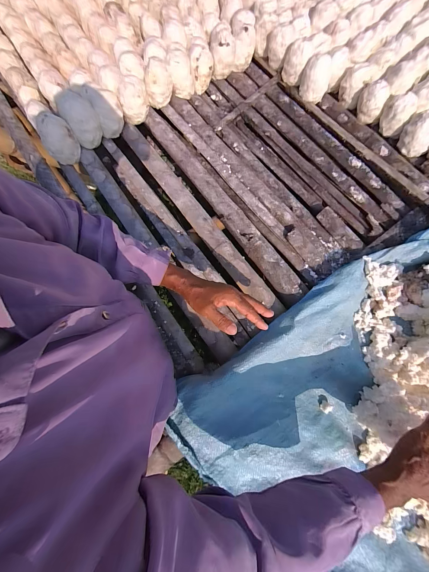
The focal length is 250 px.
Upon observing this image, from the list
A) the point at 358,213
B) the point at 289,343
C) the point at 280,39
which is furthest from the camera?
the point at 280,39

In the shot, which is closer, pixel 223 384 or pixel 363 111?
pixel 223 384

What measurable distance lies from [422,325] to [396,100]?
0.586 metres

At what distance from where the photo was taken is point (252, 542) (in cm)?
24.8

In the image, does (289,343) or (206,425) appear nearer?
(206,425)

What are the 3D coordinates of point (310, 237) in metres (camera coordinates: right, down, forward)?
(0.244, -0.123, 0.623)

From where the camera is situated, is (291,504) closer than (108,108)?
Yes

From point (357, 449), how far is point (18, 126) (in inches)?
45.64

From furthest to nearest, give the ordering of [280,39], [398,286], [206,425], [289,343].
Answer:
[280,39] → [398,286] → [289,343] → [206,425]

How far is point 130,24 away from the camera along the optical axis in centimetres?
70.7

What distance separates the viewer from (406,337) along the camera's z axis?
526 millimetres

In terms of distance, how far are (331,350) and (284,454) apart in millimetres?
217

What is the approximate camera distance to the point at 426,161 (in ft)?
2.218

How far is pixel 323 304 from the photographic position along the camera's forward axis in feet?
1.701

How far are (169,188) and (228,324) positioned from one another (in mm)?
437

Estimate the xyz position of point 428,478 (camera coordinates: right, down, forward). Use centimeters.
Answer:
(29.0, 26.1, 33.3)

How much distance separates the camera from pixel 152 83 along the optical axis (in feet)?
2.198

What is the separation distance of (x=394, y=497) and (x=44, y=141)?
3.175ft

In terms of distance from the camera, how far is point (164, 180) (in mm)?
664

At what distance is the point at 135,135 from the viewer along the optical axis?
0.715 metres

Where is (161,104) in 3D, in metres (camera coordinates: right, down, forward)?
(-0.157, -0.533, 0.721)

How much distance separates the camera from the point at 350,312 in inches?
21.11

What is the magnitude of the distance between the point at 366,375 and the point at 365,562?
300 millimetres
